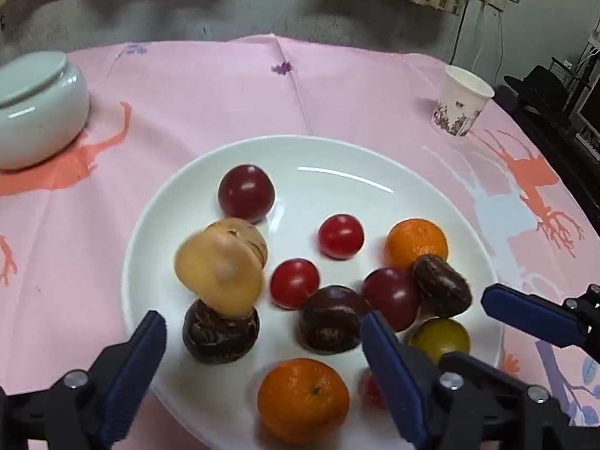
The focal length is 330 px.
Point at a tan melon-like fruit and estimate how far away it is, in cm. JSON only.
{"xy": [220, 274], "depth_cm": 16.0}
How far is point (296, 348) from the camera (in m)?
0.186
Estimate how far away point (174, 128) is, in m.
0.298
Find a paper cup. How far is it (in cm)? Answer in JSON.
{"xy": [462, 107], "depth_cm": 32.4}
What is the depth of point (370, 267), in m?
0.227
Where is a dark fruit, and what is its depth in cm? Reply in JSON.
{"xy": [220, 335], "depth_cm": 16.2}
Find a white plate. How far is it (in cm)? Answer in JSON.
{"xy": [316, 147], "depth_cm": 27.3}
